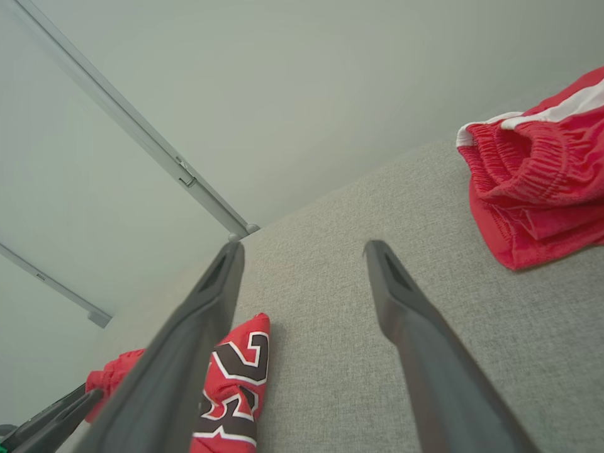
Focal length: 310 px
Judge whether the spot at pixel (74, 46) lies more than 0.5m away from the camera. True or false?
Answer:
True.
